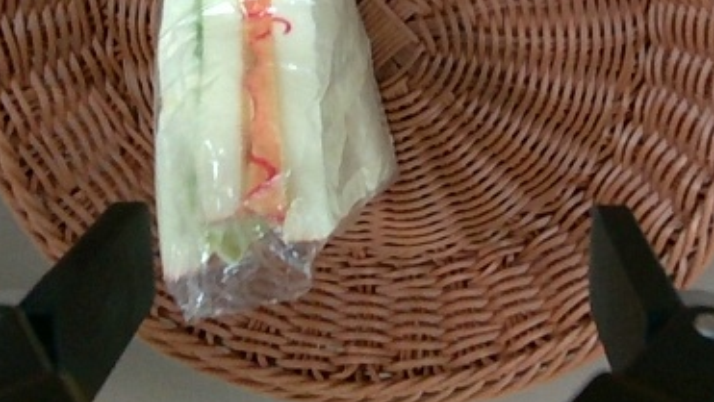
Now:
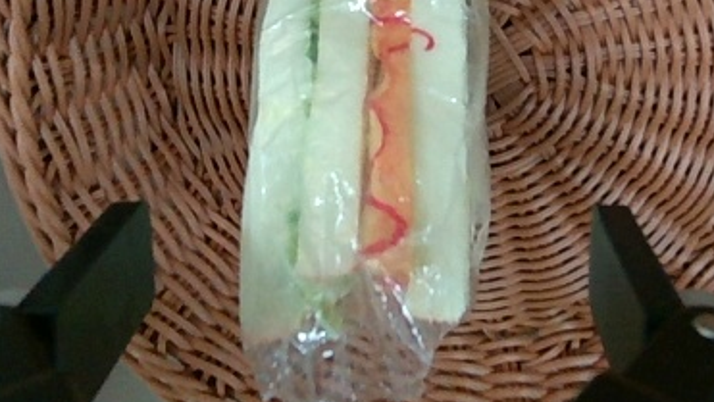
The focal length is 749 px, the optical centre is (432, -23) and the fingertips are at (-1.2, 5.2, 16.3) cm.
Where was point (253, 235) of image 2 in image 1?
[163, 198]
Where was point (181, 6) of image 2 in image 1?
[122, 28]
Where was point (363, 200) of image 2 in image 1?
[246, 158]
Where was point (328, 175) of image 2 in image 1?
[204, 143]
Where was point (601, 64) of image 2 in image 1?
[474, 18]
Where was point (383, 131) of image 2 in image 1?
[254, 102]
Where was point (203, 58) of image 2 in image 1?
[148, 69]
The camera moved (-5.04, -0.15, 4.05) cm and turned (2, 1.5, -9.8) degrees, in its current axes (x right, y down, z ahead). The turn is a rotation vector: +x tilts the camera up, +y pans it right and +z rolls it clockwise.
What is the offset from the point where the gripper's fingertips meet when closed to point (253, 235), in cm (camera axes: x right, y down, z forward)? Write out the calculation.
Match in image 1: (163, 198)
Lens distortion: small
Corrected for the turn = (163, 198) rotated by (-2, -1.5, 9.8) degrees = (101, 177)
Disparity in x = 101 − 253 = -152 px
Pixels from centre = 101 − 432 = -331 px
Depth = (focal length × move right − pixels from centre × move ahead) ÷ disparity = (749 × (-5.04) − (-331) × 4.05) ÷ (-152) = (-3774.96 − (-1340.55)) ÷ (-152) = -2434.41 ÷ (-152) = 16.0 cm
Right of the camera = (x − centre x) × depth ÷ focal length = (253 − 432) × 16.0 ÷ 749 = -3.8 cm
Down from the camera = (y − centre y) × depth ÷ focal length = (235 − (-23)) × 16.0 ÷ 749 = 5.5 cm
Offset = (right, down, depth) − fingertips = (-3.8, 5.5, 16.0) − (-1.2, 5.2, 16.3) = (-2.6, 0.3, -0.3) cm
Would the fingertips close on that exact spot? maybe
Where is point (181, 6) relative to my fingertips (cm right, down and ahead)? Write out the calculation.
Match in image 1: (122, 28)
Lens distortion: small
Corrected for the turn = (122, 28) rotated by (-2, -1.5, 9.8) degrees = (92, -1)
Disparity in x = 92 − 181 = -89 px
Pixels from centre = 92 − 432 = -340 px
Depth = (focal length × move right − pixels from centre × move ahead) ÷ disparity = (749 × (-5.04) − (-340) × 4.05) ÷ (-89) = (-3774.96 − (-1377)) ÷ (-89) = -2397.96 ÷ (-89) = 26.9 cm
Right of the camera = (x − centre x) × depth ÷ focal length = (181 − 432) × 26.9 ÷ 749 = -9.0 cm
Down from the camera = (y − centre y) × depth ÷ focal length = (6 − (-23)) × 26.9 ÷ 749 = 1.0 cm
Offset = (right, down, depth) − fingertips = (-9.0, 1.0, 26.9) − (-1.2, 5.2, 16.3) = (-7.8, -4.2, 10.6) cm
Would the fingertips close on that exact spot? no
